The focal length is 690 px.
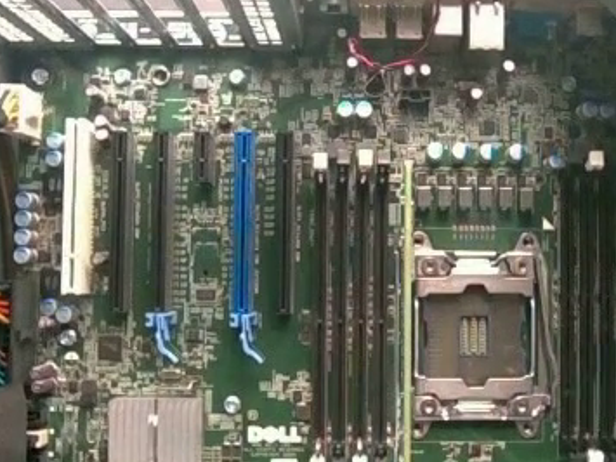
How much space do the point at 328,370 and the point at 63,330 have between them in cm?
13.5

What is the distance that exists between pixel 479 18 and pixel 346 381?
0.188m

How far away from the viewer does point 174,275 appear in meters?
0.353

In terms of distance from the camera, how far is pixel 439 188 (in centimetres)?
34.1

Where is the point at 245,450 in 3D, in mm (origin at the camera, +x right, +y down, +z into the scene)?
(-31, 111, 346)

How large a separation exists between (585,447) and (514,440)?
3.5cm

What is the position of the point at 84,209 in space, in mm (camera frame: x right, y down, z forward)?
(-110, -11, 350)

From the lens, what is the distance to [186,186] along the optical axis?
35.5cm

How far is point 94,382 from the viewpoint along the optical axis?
0.351m

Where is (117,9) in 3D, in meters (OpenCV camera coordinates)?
(-0.084, -0.098, 0.311)

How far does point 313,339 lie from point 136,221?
108 millimetres

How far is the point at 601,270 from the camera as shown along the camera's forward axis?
1.105 ft

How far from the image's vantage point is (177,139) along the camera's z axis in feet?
1.170

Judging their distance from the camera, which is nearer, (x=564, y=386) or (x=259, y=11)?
(x=259, y=11)

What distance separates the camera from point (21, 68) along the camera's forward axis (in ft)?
1.191

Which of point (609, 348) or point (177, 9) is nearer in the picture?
point (177, 9)

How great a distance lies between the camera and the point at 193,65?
35.9 centimetres

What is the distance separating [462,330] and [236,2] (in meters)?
0.187

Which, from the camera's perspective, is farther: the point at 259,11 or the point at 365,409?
the point at 365,409

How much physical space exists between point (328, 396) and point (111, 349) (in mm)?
112

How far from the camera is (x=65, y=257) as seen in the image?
0.342m
